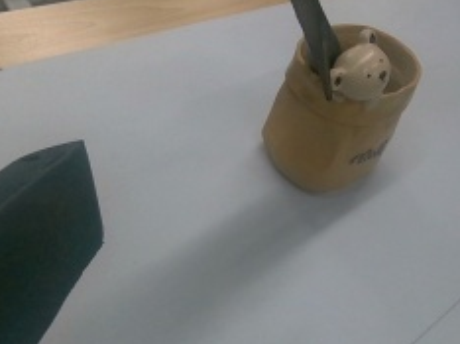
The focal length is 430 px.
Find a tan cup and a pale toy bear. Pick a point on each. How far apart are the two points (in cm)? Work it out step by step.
Tan cup: at (325, 136), depth ≈ 24.0 cm
Pale toy bear: at (360, 73), depth ≈ 20.1 cm
Offset in the image plane ≈ 2.7 cm
Depth offset = 24.0 - 20.1 = 3.9 cm
Distance = √(offset in the image plane² + depth offset²) = √(2.7² + 3.9²) = 4.7 cm
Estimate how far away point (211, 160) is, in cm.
27.8
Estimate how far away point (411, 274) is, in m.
0.26
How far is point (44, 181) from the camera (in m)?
0.07
